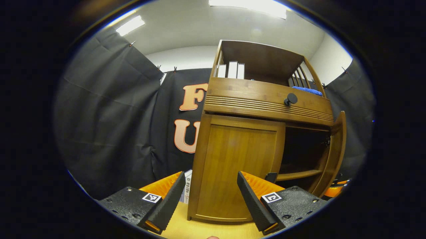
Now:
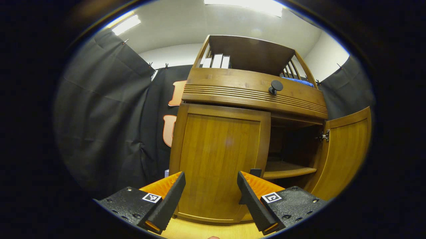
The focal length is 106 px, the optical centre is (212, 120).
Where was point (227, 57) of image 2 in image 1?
[242, 66]
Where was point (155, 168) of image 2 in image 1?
[165, 171]
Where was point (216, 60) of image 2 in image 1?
[231, 68]
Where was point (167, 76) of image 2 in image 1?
[177, 79]
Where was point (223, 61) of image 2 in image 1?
[238, 70]
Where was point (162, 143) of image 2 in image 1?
[173, 147]
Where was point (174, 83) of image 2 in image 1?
[184, 87]
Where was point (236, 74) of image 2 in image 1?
[254, 85]
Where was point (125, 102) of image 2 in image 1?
[135, 106]
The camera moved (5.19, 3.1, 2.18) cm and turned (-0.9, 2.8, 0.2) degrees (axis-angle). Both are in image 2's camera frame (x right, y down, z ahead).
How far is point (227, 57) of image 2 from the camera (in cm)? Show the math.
Same point in image 1: (242, 66)
Lens distortion: too large to triangulate
Depth ≈ 43.7 cm
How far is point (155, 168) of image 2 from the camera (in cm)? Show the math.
Same point in image 1: (165, 171)
Lens distortion: too large to triangulate
Depth ≈ 87.2 cm
